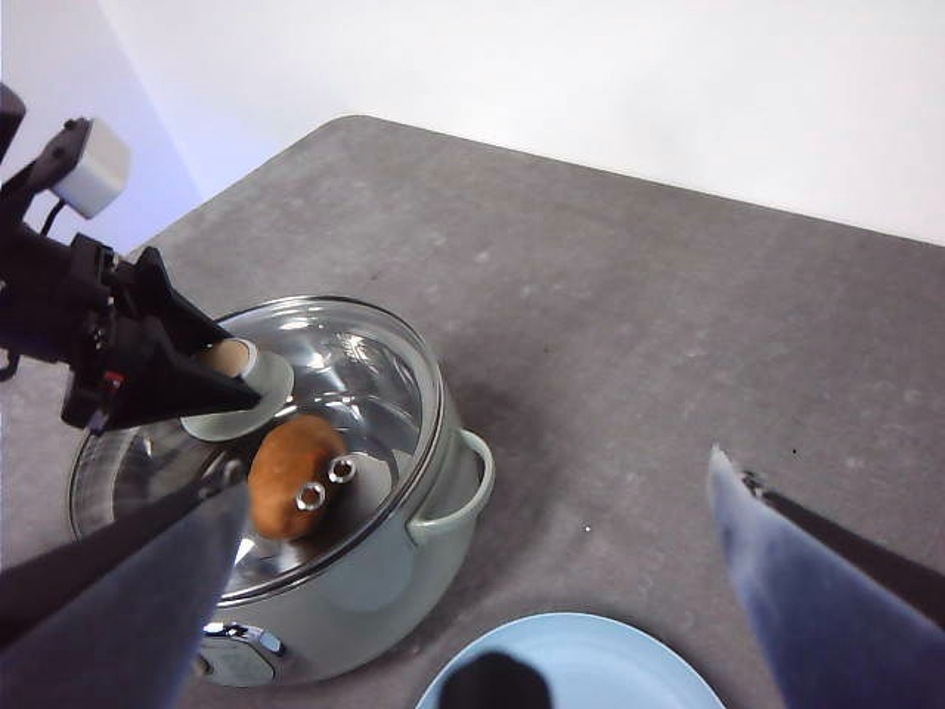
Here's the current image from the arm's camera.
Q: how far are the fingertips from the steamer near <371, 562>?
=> 26.2 centimeters
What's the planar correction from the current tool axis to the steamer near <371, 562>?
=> 6.2 centimeters left, 17.1 centimeters down
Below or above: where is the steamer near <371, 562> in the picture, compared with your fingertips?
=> below
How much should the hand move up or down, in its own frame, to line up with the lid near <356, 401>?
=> 15.3 centimeters down
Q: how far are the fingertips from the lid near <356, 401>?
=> 40.3 centimeters
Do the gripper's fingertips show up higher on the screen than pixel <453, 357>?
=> no
